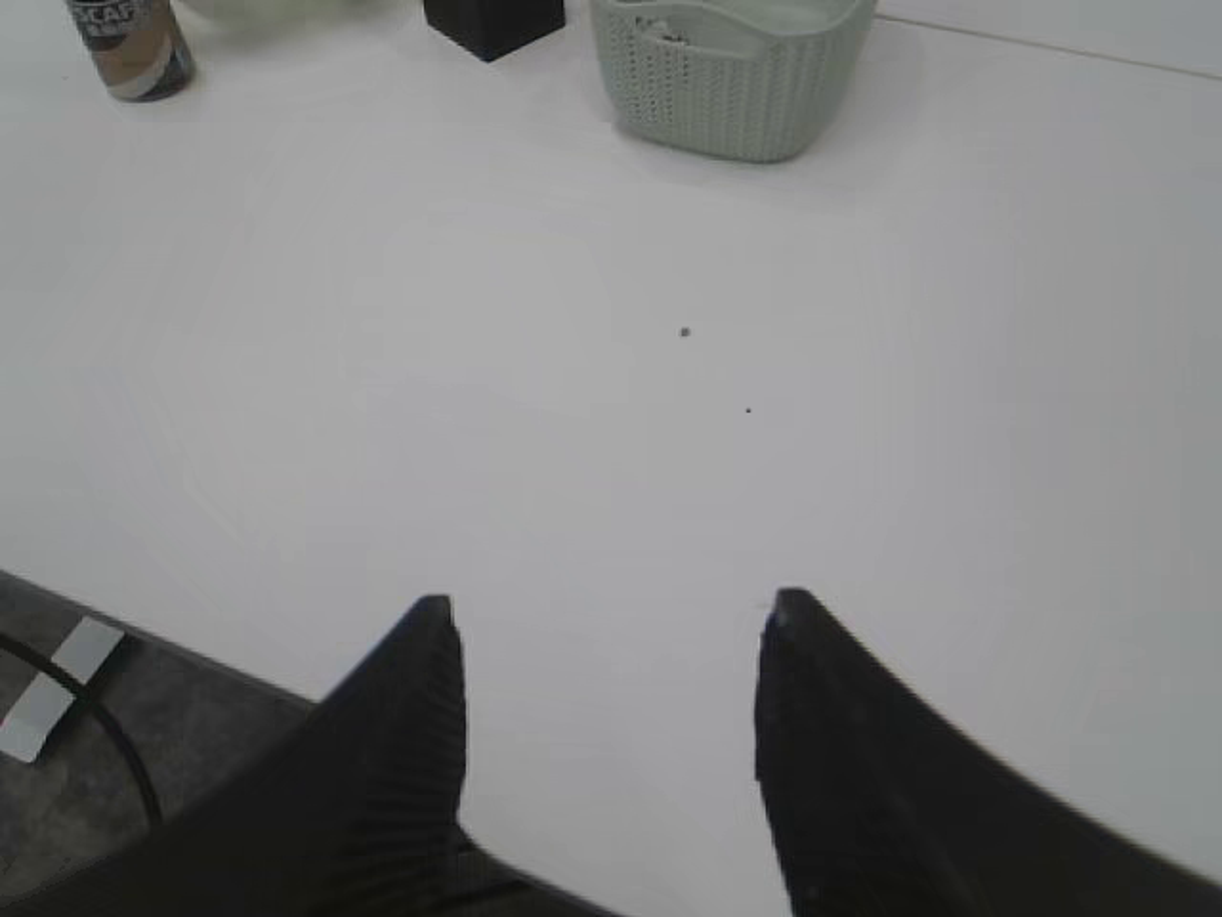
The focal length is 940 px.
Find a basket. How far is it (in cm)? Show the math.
Location: (718, 77)
Edge pixels: (604, 81), (846, 81)
Size in the image = 846 - 604 = 242 px
True size ≈ 13.6 cm
Distance = focal length · true size / size in the image = 940 · 13.6 / 242 = 52.8 cm
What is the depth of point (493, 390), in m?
0.45
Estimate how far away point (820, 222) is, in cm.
52.1
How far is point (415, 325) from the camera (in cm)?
47.9
